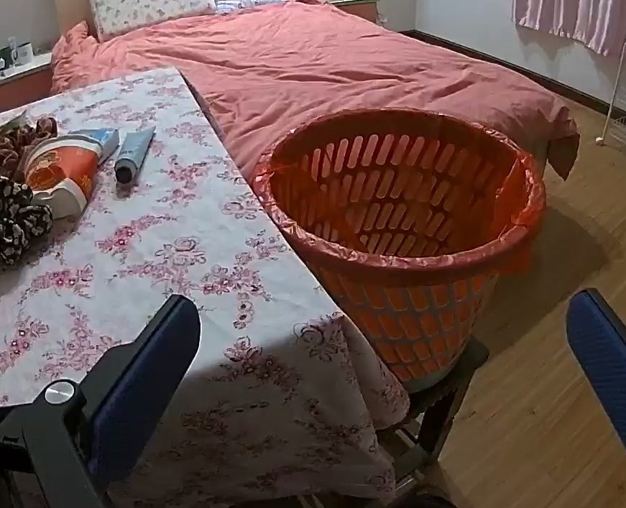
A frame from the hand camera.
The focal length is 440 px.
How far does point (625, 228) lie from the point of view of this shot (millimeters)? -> 1298 millimeters.
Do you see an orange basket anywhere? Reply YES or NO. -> YES.
